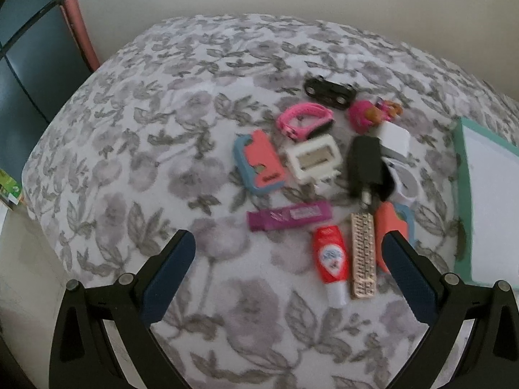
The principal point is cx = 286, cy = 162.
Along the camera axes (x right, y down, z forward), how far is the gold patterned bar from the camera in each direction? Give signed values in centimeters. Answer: (7.0, 7.8, 18.1)
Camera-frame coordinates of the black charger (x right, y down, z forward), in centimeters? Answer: (7.7, -0.2, 20.1)
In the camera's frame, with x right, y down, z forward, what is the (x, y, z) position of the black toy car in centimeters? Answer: (5.8, -10.5, 28.1)
